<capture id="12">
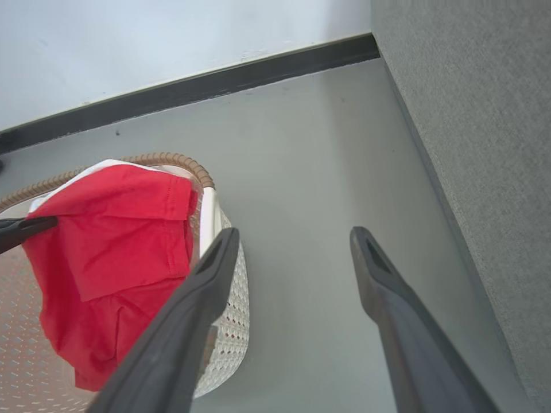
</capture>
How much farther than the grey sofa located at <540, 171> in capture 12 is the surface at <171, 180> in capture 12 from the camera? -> about 0.147 meters
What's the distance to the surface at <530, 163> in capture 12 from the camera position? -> about 0.128 meters
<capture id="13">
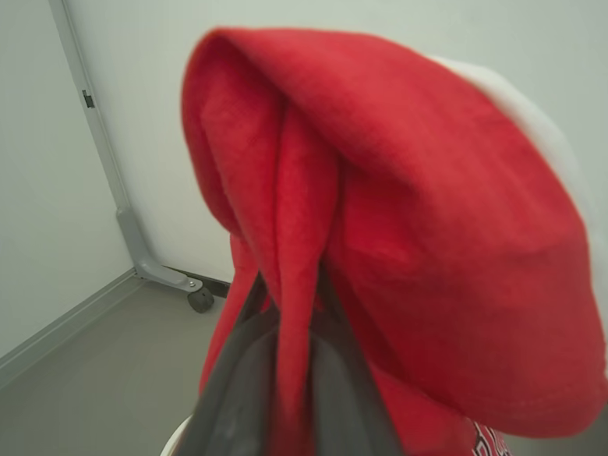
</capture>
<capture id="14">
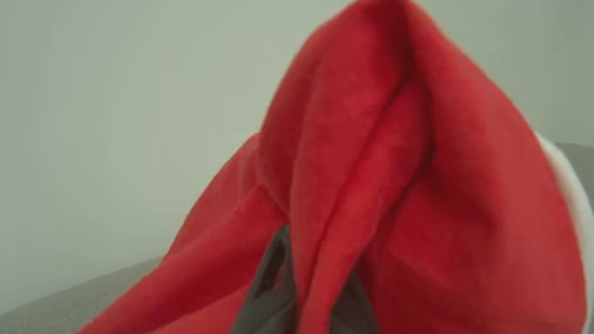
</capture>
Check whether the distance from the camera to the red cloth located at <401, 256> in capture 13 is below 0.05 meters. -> no
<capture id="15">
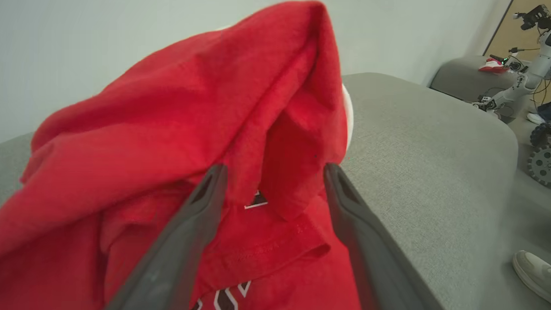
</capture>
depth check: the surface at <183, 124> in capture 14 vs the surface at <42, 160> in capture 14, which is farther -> the surface at <183, 124> in capture 14
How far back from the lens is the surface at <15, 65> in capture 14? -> about 0.354 meters
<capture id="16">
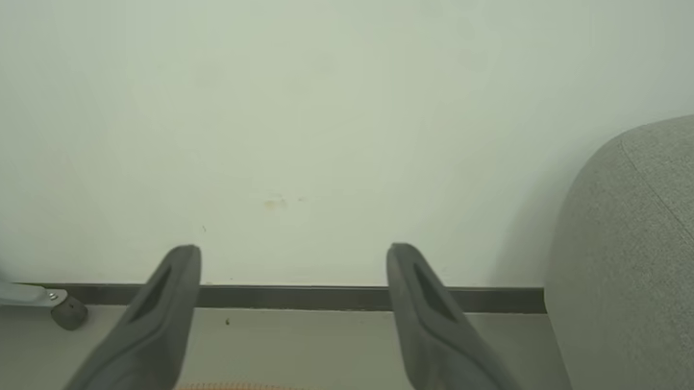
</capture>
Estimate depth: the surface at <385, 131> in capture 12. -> about 0.420 meters
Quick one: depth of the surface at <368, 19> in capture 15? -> about 0.760 meters
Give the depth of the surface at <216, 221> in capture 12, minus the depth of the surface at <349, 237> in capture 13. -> 0.140 meters
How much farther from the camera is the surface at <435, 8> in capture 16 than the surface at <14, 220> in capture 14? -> 0.152 meters
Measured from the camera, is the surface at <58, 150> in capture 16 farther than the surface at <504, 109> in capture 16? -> yes
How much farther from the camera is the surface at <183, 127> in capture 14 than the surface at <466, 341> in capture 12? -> 0.181 meters
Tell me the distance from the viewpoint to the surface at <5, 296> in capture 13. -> about 0.736 meters
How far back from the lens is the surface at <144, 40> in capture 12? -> about 0.483 meters
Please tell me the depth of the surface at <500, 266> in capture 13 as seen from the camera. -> about 0.084 meters
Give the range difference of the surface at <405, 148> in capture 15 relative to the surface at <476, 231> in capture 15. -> about 0.114 meters
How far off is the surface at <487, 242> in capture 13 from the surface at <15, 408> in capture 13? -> about 0.928 meters
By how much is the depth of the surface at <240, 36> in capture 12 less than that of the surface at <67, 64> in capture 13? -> 0.320 meters
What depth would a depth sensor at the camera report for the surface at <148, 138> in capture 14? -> about 0.430 meters
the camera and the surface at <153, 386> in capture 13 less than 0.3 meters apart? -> no
